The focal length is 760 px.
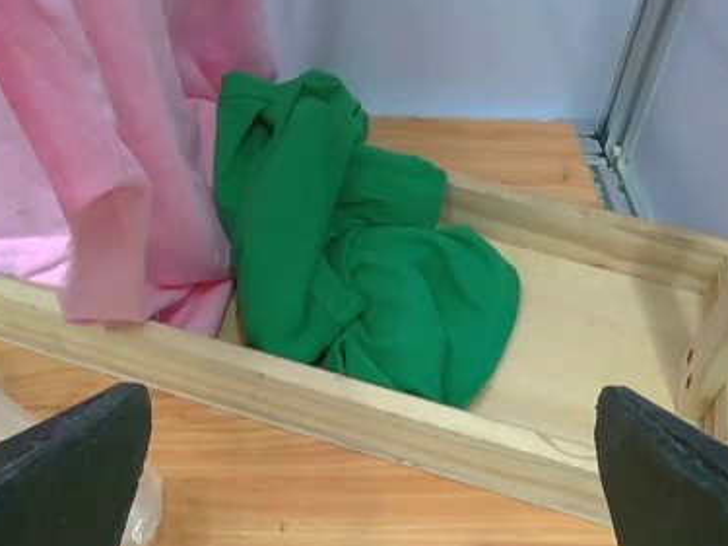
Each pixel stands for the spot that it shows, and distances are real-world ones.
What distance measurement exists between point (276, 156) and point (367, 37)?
22.7 cm

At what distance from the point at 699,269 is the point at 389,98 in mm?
345

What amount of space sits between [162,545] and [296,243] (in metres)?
0.206

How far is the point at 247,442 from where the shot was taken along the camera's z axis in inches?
18.93

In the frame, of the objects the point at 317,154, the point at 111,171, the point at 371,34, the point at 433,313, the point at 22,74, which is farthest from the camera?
the point at 371,34

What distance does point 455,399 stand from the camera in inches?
19.06

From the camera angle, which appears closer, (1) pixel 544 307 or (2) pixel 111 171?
(2) pixel 111 171

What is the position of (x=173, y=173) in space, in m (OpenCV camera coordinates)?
(-0.108, -0.056, 0.439)

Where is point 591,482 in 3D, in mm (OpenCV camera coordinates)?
(134, 123, 433)

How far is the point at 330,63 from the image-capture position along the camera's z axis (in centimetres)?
73.0

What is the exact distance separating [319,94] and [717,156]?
331 millimetres

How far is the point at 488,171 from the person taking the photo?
694 millimetres

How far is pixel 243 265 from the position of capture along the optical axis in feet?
1.638

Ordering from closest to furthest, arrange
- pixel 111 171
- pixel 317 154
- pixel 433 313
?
pixel 111 171, pixel 433 313, pixel 317 154

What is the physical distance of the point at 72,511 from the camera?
0.382ft

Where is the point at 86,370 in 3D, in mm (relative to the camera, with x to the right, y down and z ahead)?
(-187, 66, 515)

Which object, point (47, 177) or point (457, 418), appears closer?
point (47, 177)

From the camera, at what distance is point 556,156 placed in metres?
0.717

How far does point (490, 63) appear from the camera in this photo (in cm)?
73.4

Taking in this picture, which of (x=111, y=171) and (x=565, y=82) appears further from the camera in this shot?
(x=565, y=82)

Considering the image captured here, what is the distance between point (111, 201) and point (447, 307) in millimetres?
258

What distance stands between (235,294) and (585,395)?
0.259 metres

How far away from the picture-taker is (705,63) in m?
0.616
